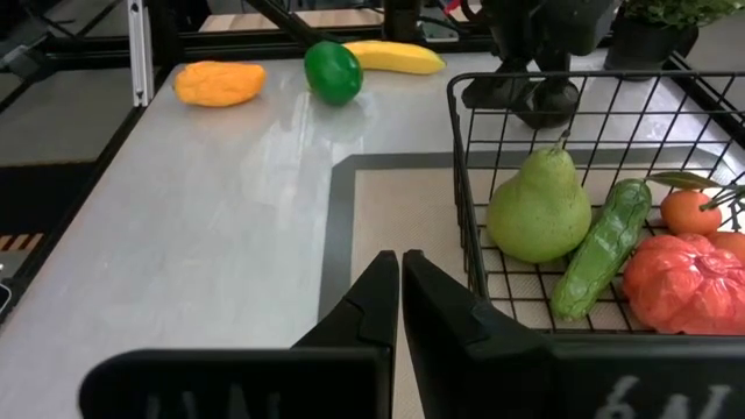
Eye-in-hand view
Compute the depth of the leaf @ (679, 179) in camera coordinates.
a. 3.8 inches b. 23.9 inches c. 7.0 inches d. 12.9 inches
d

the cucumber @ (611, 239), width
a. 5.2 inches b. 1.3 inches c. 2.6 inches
b

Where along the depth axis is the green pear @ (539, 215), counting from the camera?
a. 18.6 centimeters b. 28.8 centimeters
b

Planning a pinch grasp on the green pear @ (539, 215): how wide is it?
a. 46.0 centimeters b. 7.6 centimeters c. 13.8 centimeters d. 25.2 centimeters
b

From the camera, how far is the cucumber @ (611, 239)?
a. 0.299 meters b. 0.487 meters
a

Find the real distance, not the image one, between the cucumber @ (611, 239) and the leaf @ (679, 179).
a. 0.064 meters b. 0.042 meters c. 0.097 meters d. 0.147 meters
c

